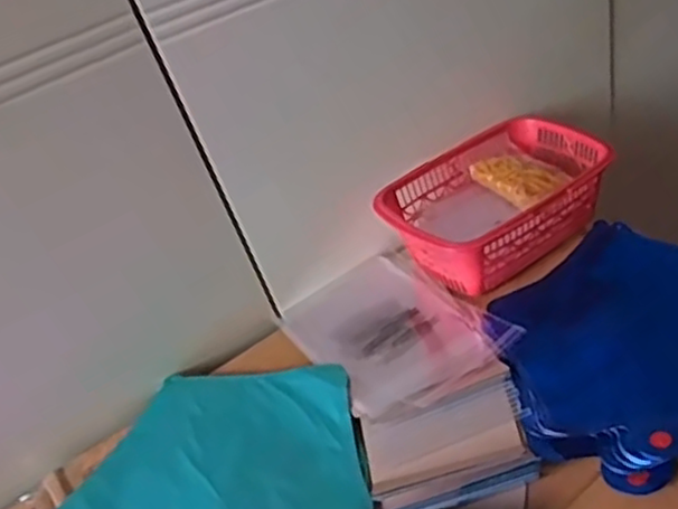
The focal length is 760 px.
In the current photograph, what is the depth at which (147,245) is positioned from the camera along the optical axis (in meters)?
0.73

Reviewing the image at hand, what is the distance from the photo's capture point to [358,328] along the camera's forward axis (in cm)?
71.6

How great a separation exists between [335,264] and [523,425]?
28.9cm

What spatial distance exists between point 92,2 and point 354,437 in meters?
0.44

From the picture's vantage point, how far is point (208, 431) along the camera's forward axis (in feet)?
2.17

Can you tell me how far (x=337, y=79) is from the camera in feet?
2.45

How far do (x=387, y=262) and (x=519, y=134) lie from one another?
19.6 centimetres

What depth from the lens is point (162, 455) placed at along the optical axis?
654mm

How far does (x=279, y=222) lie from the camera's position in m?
0.76

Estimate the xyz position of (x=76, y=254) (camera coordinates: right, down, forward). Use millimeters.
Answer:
(-208, 4, 709)

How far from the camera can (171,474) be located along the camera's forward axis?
2.087 ft

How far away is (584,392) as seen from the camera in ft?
1.98

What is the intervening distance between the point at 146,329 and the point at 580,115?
0.53 meters

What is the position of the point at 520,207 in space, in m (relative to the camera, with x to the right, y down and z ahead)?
(0.179, -0.046, 0.730)

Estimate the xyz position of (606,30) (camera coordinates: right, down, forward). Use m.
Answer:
(0.304, -0.253, 0.841)

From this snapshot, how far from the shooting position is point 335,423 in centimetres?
62.4
